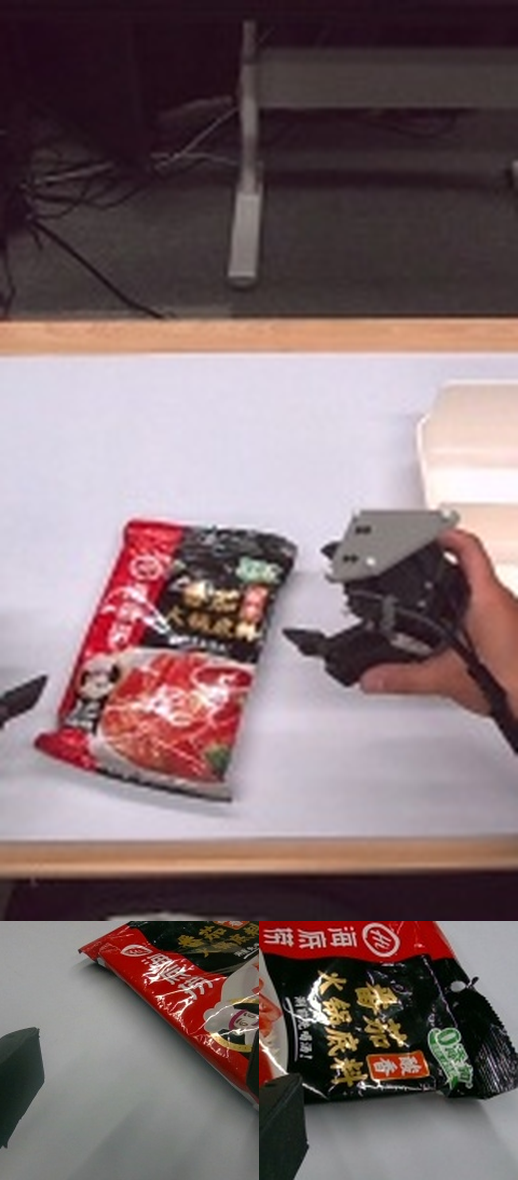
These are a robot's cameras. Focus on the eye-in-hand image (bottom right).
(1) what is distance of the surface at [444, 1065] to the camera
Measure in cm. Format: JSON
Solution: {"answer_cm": 18.1}
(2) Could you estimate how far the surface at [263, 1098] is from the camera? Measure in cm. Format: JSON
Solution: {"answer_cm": 8.1}
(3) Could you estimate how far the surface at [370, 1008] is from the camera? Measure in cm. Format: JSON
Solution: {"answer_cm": 19.1}
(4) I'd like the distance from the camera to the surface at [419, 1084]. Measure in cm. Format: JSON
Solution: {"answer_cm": 17.4}
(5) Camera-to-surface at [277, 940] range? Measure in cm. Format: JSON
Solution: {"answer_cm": 20.4}
